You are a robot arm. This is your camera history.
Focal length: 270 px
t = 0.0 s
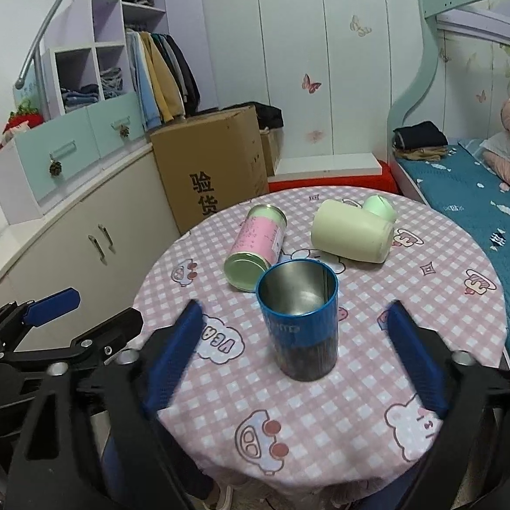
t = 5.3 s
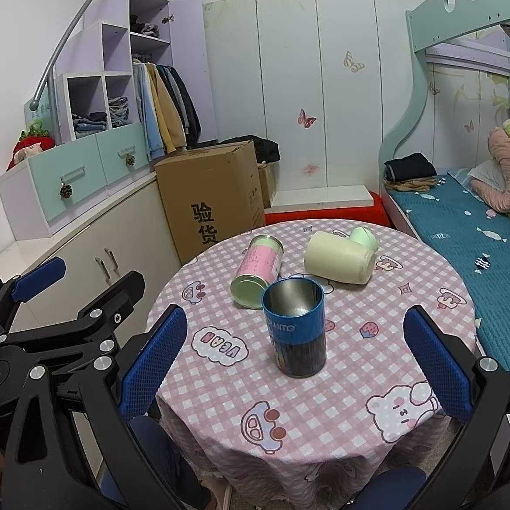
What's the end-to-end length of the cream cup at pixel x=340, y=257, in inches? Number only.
4.4
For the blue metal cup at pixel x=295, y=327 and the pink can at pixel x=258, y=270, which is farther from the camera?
pink can
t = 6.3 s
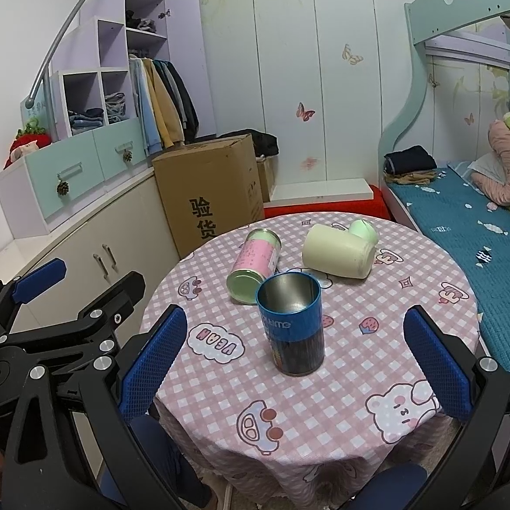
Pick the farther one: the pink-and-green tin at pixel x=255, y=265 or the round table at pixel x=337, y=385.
pink-and-green tin
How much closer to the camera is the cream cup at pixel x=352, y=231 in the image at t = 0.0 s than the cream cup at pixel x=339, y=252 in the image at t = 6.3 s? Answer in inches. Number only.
2.3
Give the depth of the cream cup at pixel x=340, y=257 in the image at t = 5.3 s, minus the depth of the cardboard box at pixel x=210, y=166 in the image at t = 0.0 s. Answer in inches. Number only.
-27.0
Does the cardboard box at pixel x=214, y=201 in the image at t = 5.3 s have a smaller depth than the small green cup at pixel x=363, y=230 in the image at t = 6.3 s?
no
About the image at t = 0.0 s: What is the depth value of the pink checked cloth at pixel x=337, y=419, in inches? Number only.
8.0
